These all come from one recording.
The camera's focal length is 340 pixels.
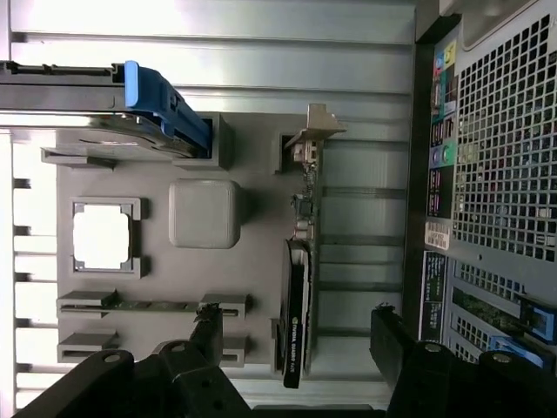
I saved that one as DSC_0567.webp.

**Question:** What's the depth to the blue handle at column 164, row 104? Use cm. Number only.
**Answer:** 13.9

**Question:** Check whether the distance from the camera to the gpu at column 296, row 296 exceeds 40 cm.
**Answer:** No

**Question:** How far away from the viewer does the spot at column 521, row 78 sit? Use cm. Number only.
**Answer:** 16.8

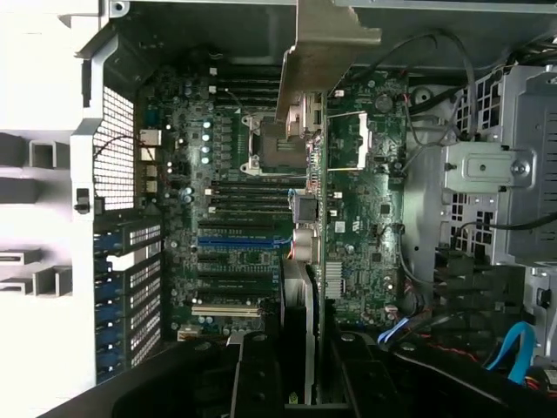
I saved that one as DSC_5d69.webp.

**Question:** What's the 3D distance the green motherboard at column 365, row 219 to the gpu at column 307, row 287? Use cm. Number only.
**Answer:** 29.9

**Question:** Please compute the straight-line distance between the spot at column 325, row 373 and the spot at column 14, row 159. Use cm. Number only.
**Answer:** 45.7

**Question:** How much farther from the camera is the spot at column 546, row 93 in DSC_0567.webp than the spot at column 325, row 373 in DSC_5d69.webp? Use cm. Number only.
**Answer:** 3.6

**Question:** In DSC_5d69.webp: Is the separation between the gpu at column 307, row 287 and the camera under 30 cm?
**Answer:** Yes

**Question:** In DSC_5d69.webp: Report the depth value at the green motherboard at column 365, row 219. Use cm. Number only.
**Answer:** 41.0

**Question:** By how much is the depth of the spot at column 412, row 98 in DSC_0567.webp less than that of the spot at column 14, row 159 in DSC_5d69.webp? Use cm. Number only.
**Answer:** 14.1

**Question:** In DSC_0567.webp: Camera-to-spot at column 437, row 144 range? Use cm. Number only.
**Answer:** 25.6

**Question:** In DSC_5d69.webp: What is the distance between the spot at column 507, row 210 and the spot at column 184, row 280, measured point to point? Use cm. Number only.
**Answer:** 35.9

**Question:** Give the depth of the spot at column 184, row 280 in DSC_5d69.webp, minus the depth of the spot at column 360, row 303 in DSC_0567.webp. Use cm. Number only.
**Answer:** 12.3

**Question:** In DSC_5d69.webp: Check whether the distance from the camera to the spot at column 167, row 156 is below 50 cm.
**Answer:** Yes

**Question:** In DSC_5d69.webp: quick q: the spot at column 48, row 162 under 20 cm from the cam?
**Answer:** No

